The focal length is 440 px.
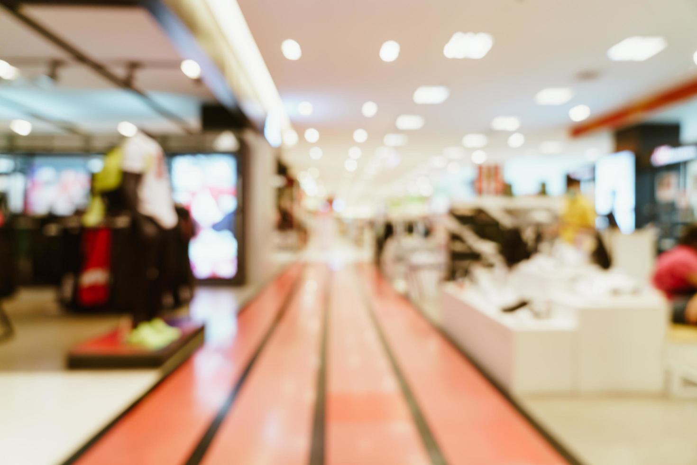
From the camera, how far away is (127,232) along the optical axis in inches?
139

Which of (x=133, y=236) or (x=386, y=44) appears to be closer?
(x=133, y=236)

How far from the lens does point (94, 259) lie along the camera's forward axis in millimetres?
5297

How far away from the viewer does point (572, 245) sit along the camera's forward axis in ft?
16.9

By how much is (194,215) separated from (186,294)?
2699 mm

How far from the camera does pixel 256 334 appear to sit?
15.0 feet

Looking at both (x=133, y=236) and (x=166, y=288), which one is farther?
(x=166, y=288)

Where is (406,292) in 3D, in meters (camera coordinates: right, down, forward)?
(0.99, 1.01, 7.43)

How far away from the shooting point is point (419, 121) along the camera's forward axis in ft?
29.2

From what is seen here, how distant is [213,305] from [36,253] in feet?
11.2

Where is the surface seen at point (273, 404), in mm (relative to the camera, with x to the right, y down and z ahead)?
(-482, 1113, 2816)

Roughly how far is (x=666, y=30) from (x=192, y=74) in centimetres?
540

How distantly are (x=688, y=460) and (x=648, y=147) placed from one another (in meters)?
8.84

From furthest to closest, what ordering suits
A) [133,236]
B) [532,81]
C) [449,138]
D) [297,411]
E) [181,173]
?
[449,138] → [181,173] → [532,81] → [133,236] → [297,411]

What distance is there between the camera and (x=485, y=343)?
3.56 meters

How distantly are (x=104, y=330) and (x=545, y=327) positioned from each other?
4.34 m

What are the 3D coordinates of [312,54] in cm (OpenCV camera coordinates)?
(-43, -212, 520)

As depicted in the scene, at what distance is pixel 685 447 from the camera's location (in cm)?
229

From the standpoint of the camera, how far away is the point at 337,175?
65.6ft

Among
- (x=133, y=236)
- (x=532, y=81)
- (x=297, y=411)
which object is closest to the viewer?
(x=297, y=411)

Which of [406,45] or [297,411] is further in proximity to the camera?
[406,45]

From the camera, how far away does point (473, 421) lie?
8.49ft

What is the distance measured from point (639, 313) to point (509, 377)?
1041 millimetres
